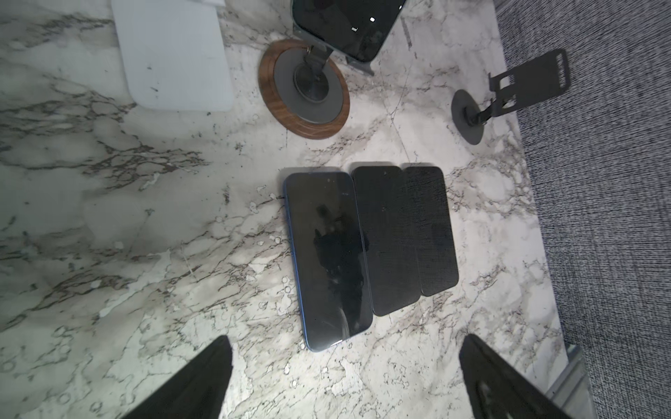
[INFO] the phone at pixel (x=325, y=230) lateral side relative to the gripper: Left.
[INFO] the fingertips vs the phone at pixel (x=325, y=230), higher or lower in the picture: Lower.
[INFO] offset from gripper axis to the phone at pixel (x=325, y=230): 0.016 m to the left and 0.022 m down.
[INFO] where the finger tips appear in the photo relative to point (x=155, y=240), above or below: Below.
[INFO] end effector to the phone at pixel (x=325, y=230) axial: 0.127 m.
